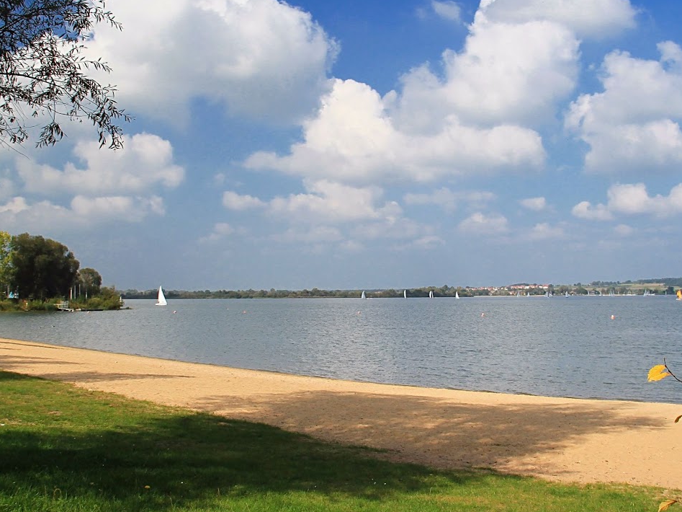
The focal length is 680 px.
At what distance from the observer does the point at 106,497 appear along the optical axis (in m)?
7.50

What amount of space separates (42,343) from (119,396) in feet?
129

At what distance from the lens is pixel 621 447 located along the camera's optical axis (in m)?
14.5

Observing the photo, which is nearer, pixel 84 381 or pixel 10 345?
pixel 84 381

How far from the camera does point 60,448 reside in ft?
32.4

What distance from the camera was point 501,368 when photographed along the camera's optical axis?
38.4 meters

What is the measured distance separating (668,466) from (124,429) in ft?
33.8

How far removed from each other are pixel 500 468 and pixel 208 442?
17.4 ft

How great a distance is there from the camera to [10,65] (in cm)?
1016

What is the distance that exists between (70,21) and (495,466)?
1044cm

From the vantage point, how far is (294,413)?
18150 mm

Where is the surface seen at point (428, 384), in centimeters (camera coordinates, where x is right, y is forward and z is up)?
(425, 3232, -620)

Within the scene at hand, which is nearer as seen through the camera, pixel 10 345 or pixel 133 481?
pixel 133 481

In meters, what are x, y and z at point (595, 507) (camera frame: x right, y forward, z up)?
(3.54, 9.18, -3.48)

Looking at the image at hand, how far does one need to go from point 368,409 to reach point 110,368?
1591 centimetres

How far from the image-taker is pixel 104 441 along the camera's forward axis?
11.1 metres

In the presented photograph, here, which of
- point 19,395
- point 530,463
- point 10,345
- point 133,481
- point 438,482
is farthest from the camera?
point 10,345

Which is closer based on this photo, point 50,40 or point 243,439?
point 50,40

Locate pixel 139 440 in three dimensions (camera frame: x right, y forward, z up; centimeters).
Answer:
(-340, 1155, -313)

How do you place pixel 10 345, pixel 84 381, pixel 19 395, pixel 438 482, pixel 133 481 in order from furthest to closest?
pixel 10 345
pixel 84 381
pixel 19 395
pixel 438 482
pixel 133 481

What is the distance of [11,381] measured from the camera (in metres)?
19.7

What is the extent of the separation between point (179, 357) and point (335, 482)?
134 ft

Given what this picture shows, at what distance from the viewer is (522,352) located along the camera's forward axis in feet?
157
